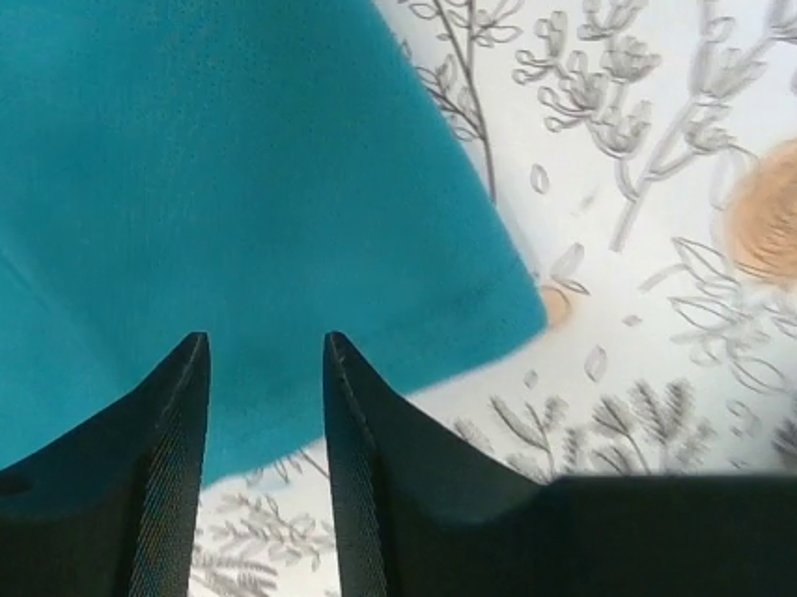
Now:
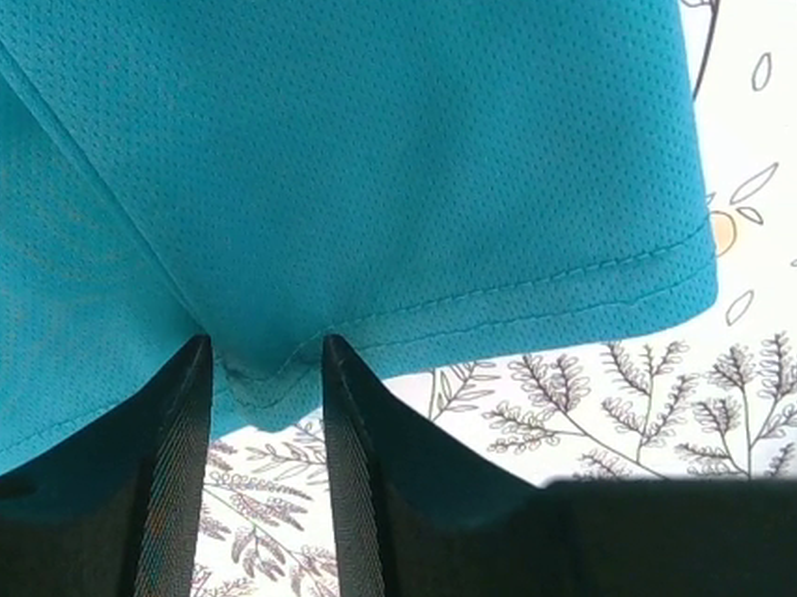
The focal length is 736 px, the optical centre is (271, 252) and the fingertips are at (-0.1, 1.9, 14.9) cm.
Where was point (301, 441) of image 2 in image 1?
[255, 518]
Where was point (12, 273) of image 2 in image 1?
out of view
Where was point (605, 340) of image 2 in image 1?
[475, 384]
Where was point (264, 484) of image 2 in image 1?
[232, 561]
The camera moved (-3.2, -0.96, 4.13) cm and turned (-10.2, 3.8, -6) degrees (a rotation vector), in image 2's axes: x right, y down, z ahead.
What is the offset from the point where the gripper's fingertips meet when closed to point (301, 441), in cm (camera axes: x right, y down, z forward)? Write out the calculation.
Same point in image 1: (255, 518)
Lens distortion: small
Without the rotation = (255, 518) rotated by (10.2, -3.8, 6) degrees = (188, 373)
Shift in x = 188 - 301 = -113 px
Pixels from centre = 188 - 271 = -83 px
Depth = (focal length * move right - pixels from centre * move ahead) / shift = (736 * (-3.2) - (-83) * 4.13) / (-113) = (-2355.2 - (-342.79)) / (-113) = -2012.41 / (-113) = 17.8 cm
Right of the camera = (x - centre x) * depth / focal length = (301 - 271) * 17.8 / 736 = 0.7 cm
Down from the camera = (y - centre y) * depth / focal length = (441 - 252) * 17.8 / 736 = 4.6 cm
Offset = (right, down, depth) - fingertips = (0.7, 4.6, 17.8) - (-0.1, 1.9, 14.9) = (0.8, 2.7, 2.9) cm
Between the fingers? no
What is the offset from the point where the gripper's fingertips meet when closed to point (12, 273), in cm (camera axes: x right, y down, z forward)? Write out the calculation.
Same point in image 1: out of view, so can't triangulate
Depth ~ 14.0 cm
Right of the camera = (x - centre x) * depth / focal length = (12 - 271) * 14.0 / 736 = -4.9 cm
Down from the camera = (y - centre y) * depth / focal length = (273 - 252) * 14.0 / 736 = 0.4 cm
Offset = (right, down, depth) - fingertips = (-4.9, 0.4, 14.0) - (-0.1, 1.9, 14.9) = (-4.8, -1.5, -0.9) cm
Between the fingers? maybe
